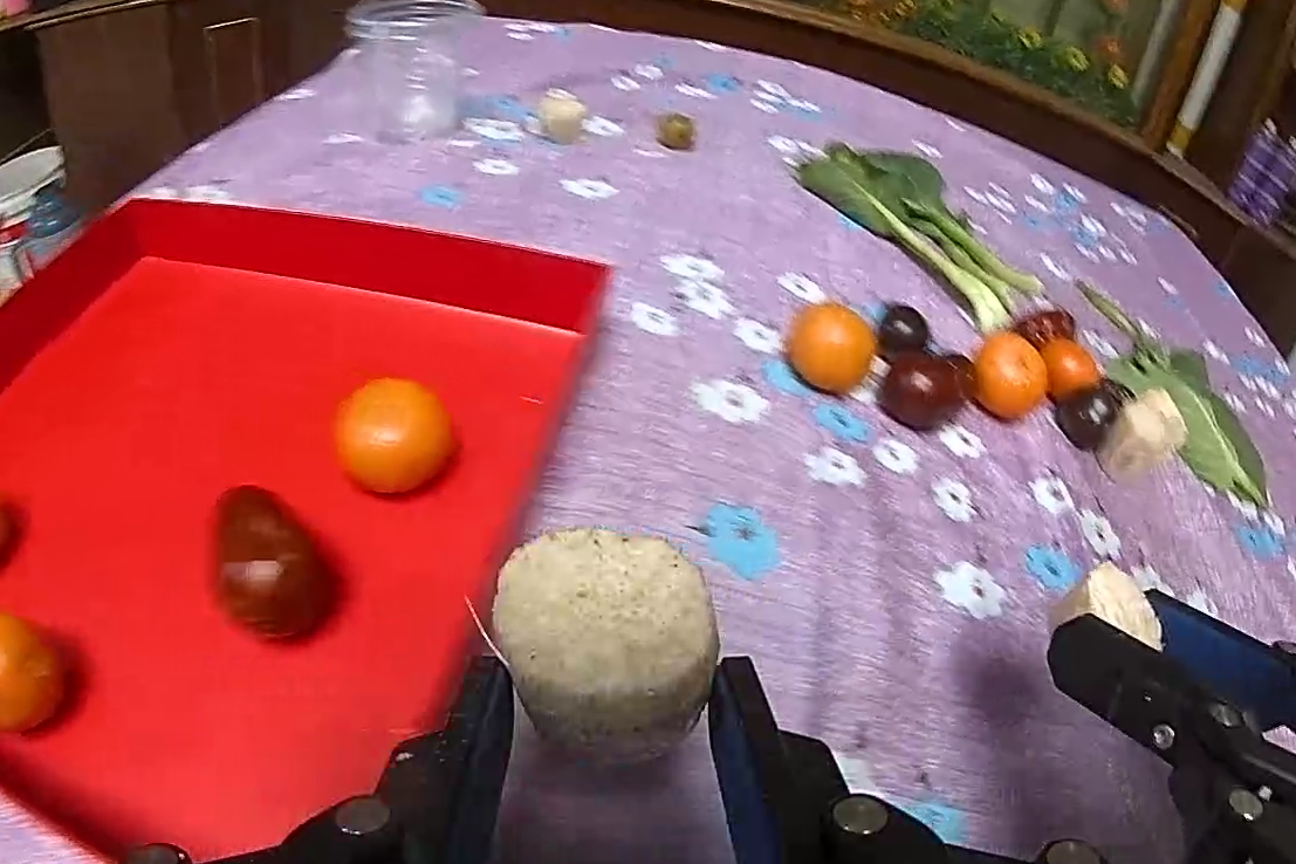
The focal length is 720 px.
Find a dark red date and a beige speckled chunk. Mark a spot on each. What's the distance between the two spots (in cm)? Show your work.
Dark red date: at (269, 562), depth ~ 15.8 cm
Beige speckled chunk: at (605, 644), depth ~ 10.4 cm
Offset in the image plane ~ 8.1 cm
Depth offset = 15.8 - 10.4 = 5.4 cm
Distance = sqrt(offset in the image plane**2 + depth offset**2) = sqrt(8.1**2 + 5.4**2) = 9.7 cm
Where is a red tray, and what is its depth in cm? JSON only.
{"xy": [334, 252], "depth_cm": 26.6}
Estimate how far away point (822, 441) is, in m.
0.256
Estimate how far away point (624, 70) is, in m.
0.526
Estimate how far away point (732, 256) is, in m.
0.337
